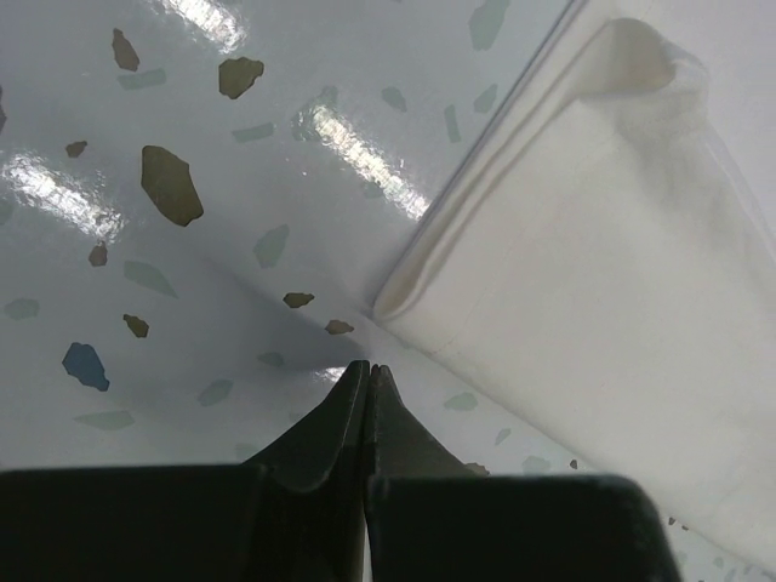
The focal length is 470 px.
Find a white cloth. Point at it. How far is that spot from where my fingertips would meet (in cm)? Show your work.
Where the fingertips would meet: at (369, 373), depth ≈ 14.8 cm
White cloth: at (588, 278), depth ≈ 17.6 cm
Ahead = object depth - fingertip depth = 17.6 - 14.8 = 2.8 cm
Right of the fingertips ≈ 8.0 cm
Down from the fingertips ≈ -3.1 cm
Distance = √(ahead² + right² + down²) = √(2.8² + 8.0² + (-3.1)²) = 9.0 cm
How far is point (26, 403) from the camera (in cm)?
12.8
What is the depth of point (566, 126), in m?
0.152
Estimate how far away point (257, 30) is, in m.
0.117
